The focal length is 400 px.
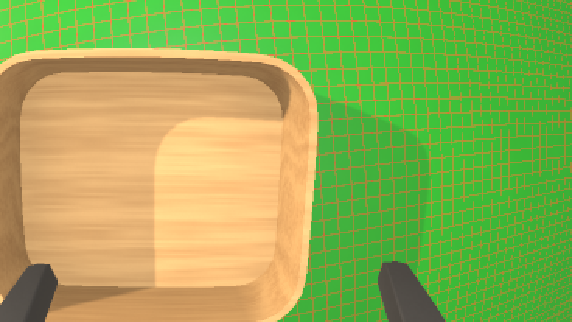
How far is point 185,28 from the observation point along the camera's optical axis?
0.239m

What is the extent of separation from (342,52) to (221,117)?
3.73 inches

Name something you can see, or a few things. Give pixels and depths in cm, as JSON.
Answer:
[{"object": "bin", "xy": [149, 185], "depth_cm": 23.8}]

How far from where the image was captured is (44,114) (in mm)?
216

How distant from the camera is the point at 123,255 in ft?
0.776

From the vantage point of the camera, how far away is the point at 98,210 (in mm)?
230

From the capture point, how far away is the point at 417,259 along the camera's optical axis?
0.300m

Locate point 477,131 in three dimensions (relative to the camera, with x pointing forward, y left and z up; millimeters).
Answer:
(305, -158, 27)

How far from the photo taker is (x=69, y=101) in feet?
0.721

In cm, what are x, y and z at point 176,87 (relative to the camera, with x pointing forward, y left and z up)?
(23.8, 6.6, 4.6)

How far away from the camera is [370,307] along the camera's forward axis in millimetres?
293

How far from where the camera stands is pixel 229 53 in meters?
0.191
